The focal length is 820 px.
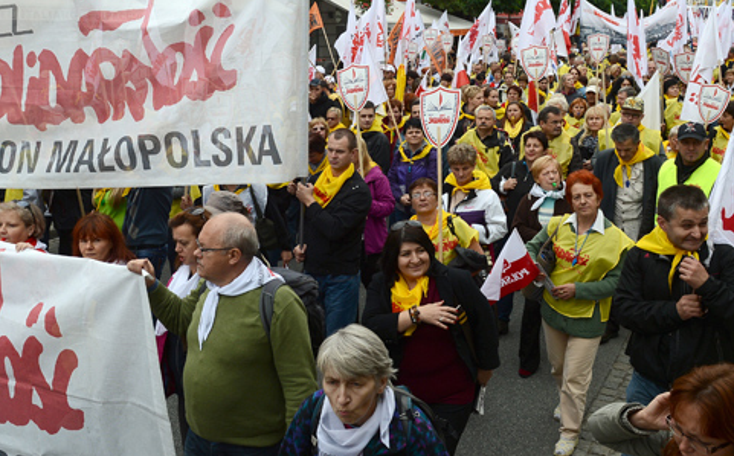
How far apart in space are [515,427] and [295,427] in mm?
2873

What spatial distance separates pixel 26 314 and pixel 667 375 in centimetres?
299

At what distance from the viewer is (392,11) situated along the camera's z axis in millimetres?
26681

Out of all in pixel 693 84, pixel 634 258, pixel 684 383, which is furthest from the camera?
pixel 693 84

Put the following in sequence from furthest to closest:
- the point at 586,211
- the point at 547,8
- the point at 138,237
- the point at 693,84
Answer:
1. the point at 547,8
2. the point at 693,84
3. the point at 138,237
4. the point at 586,211

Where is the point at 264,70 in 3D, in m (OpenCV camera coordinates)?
(-0.51, -0.78, 4.05)

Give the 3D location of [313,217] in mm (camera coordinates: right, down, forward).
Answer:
(-357, -71, 5469)

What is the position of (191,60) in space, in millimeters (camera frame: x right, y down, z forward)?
(-904, -866, 4186)

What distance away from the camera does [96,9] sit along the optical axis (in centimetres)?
440

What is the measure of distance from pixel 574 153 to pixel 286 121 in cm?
492

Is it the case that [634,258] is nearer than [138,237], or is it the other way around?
[634,258]

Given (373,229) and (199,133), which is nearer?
(199,133)

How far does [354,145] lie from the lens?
218 inches

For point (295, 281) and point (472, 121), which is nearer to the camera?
point (295, 281)

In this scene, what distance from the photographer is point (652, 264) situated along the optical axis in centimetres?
391

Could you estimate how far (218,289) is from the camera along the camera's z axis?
322cm

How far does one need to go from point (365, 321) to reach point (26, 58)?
245cm

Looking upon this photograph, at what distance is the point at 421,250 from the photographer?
384cm

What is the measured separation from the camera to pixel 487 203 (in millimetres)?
6217

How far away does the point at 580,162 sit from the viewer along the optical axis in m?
8.05

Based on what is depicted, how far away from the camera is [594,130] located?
855 centimetres

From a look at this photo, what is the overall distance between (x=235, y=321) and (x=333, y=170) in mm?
2543

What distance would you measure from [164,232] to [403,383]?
269 centimetres
